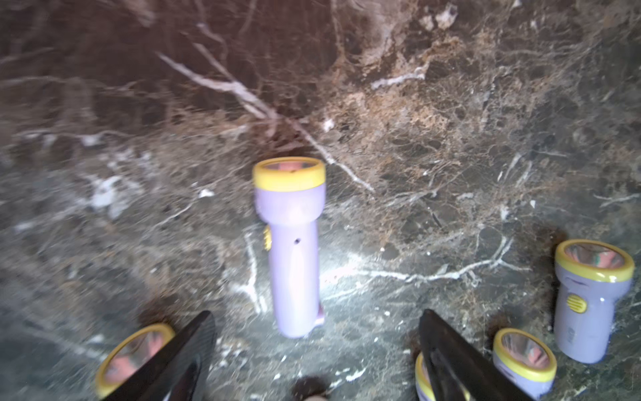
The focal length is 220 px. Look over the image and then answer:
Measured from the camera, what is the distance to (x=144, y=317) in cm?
17.9

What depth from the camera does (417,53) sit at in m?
0.165

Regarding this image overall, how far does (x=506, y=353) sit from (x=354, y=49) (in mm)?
299

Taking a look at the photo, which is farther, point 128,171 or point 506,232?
point 506,232

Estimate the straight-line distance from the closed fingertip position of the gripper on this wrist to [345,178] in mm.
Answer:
107

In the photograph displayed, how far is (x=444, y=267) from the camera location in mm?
214

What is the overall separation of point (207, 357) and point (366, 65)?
0.182 metres

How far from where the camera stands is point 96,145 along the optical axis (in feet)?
0.482

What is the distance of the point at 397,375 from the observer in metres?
0.238

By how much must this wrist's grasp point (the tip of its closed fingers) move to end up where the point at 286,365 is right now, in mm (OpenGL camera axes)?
(-27, -101, -117)

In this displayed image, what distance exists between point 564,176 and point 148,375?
1.065 feet

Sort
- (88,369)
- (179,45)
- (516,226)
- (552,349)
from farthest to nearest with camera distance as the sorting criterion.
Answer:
1. (552,349)
2. (516,226)
3. (88,369)
4. (179,45)

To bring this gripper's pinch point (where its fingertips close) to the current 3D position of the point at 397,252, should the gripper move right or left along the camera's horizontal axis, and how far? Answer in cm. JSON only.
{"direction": "right", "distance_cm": 7.4}

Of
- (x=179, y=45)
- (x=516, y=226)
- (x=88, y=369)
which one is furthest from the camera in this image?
(x=516, y=226)

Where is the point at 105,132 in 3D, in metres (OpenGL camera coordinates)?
(-0.136, 0.038, -0.146)

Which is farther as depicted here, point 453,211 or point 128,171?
point 453,211

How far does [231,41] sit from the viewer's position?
145mm

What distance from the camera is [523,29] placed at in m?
0.172

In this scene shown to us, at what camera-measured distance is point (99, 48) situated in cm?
13.5

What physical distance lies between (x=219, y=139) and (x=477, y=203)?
0.224 m

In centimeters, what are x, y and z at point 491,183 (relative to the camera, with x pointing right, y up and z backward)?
(15.8, 0.9, -20.1)

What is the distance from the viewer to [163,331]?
172 mm

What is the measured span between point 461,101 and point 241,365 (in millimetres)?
284

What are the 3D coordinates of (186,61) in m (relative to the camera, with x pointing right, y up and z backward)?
(-0.082, 0.080, -0.144)

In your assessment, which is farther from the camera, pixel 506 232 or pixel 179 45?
pixel 506 232

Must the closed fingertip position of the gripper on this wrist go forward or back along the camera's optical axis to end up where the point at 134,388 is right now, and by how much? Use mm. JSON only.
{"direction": "back", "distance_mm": 36}

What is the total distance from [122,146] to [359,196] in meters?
0.171
